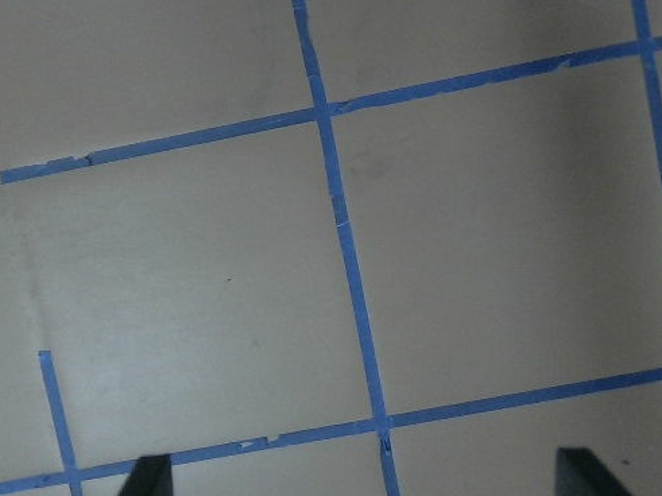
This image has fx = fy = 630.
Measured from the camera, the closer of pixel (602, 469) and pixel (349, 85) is pixel (602, 469).
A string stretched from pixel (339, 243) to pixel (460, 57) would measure 161 mm.
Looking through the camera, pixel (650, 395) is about 477 mm away.
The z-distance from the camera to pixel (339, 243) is 470 mm.
